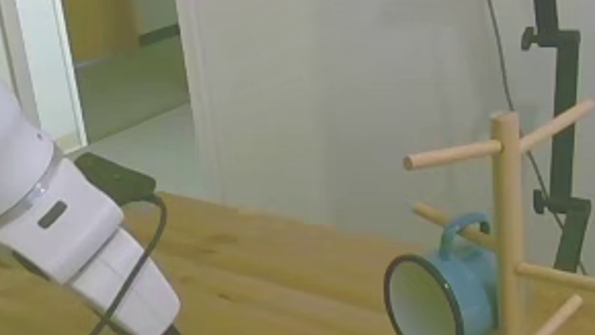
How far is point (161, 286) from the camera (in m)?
0.55
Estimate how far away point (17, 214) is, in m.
0.54
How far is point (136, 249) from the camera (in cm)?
54.0
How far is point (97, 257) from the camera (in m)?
0.53
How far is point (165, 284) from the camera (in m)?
0.55
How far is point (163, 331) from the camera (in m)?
0.61
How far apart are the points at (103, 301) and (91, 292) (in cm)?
1.0
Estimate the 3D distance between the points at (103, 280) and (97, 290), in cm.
0.8
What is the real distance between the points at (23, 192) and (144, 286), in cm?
10.3
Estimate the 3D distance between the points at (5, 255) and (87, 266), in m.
0.07
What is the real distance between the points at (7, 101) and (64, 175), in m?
0.07
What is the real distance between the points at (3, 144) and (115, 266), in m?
0.11
